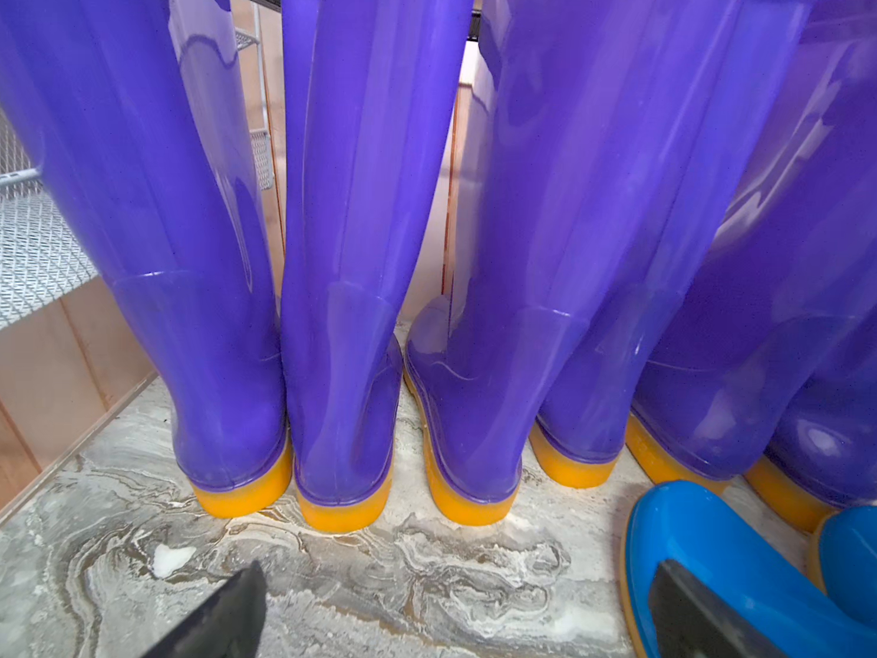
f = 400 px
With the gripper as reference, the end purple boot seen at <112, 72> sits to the left.
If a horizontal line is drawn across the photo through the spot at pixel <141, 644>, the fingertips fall above it.
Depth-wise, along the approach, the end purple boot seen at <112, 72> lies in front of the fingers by 8 cm.
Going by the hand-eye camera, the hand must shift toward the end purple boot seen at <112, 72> up.
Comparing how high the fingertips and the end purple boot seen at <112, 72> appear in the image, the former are lower.
